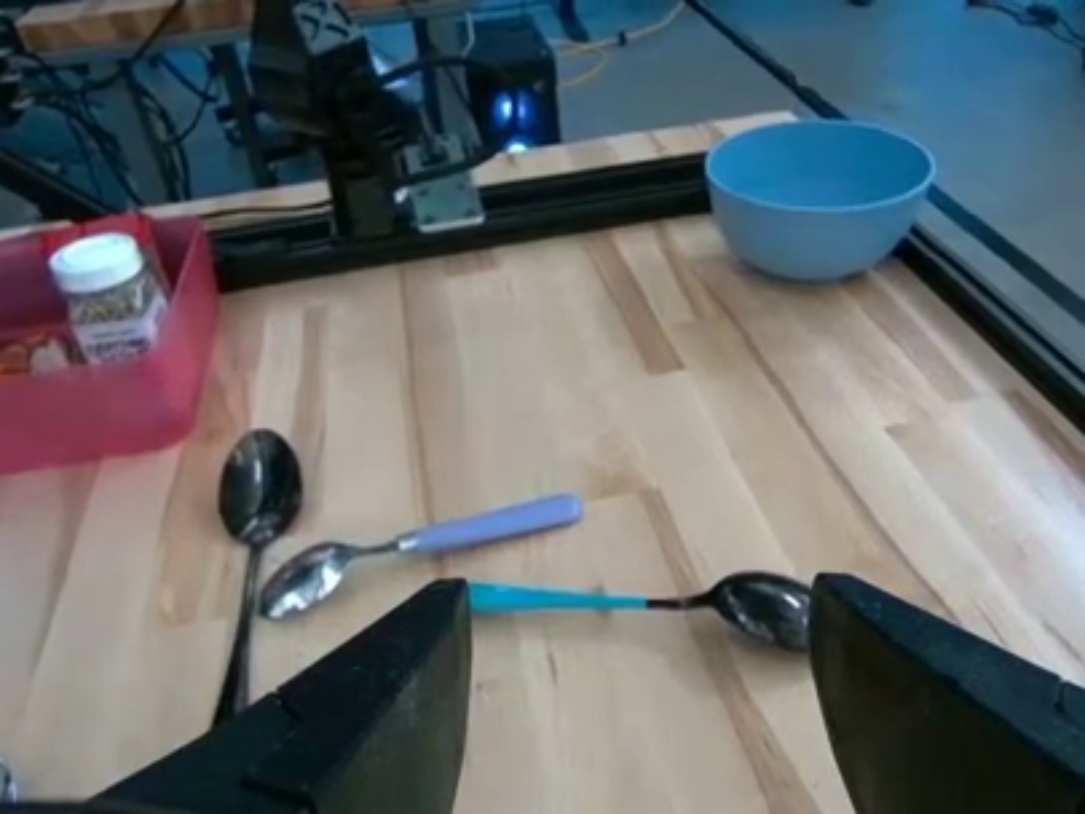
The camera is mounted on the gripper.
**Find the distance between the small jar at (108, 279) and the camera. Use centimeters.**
That's 46.7 centimeters.

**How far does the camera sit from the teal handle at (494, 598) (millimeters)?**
Its depth is about 396 millimeters.

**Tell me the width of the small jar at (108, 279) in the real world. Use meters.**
The small jar at (108, 279): about 0.050 meters.

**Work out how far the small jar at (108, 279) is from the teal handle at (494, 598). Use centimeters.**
Roughly 27.8 centimeters.

